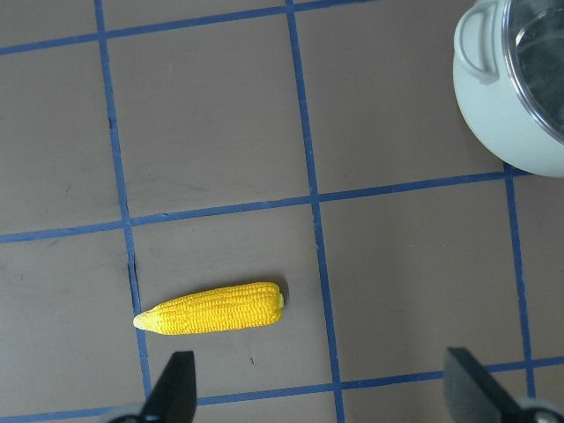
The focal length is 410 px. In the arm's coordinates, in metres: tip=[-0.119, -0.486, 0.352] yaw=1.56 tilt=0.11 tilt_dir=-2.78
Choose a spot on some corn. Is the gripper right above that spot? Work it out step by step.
Corn: pixel (251, 304)
Going straight down, the gripper lands at: (305, 256)
Error right in the picture: about -0.063 m
Error up in the picture: about -0.050 m
Picture right, in the arm's axes = (cos(yaw), sin(yaw)) = (cos(1.56), sin(1.56)) = (0.011, 1.000)
Picture up, in the arm's axes = (-sin(yaw), cos(yaw)) = (-1.000, 0.011)
Move = error right * picture right + error up * picture up = -0.063 * (0.011, 1.000) + (-0.050) * (-1.000, 0.011) = (0.049, -0.064) m
New position = tip + move = (-0.119, -0.486) + (0.049, -0.064) = (-0.070, -0.550) m
Distance to move = sqrt(0.049^2 + (-0.064)^2) = 0.081 m
Lined up (within 0.02 m)? 0.081 >= 0.02, so no
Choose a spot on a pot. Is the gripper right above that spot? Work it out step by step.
Pot: pixel (508, 70)
Going straight down, the gripper lands at: (305, 256)
Error right in the picture: about 0.180 m
Error up in the picture: about 0.183 m
Picture right, in the arm's axes = (cos(yaw), sin(yaw)) = (cos(1.56), sin(1.56)) = (0.011, 1.000)
Picture up, in the arm's axes = (-sin(yaw), cos(yaw)) = (-1.000, 0.011)
Move = error right * picture right + error up * picture up = 0.180 * (0.011, 1.000) + 0.183 * (-1.000, 0.011) = (-0.181, 0.182) m
New position = tip + move = (-0.119, -0.486) + (-0.181, 0.182) = (-0.300, -0.304) m
Distance to move = sqrt((-0.181)^2 + 0.182^2) = 0.257 m
Lined up (within 0.02 m)? 0.257 >= 0.02, so no
